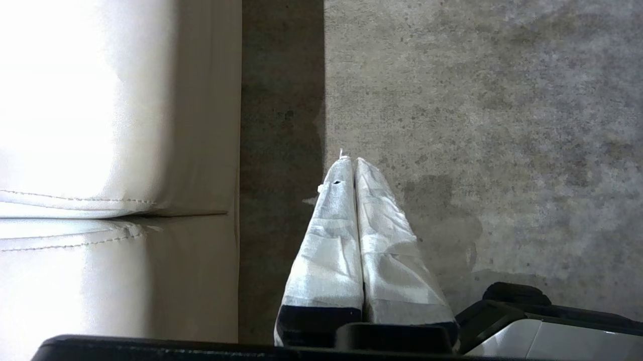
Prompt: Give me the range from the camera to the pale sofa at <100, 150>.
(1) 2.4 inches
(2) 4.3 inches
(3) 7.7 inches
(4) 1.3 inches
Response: 3

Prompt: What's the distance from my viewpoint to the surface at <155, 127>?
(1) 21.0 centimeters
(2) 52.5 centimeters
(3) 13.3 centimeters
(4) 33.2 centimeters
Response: 1

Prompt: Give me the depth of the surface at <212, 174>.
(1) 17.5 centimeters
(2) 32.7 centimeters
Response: 2

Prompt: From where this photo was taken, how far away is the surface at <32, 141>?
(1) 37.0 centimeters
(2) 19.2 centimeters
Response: 2

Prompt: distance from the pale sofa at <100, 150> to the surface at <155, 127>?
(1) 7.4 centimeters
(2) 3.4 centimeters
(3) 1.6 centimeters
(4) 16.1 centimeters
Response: 2

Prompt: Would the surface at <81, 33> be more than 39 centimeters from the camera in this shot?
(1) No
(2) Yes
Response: 1

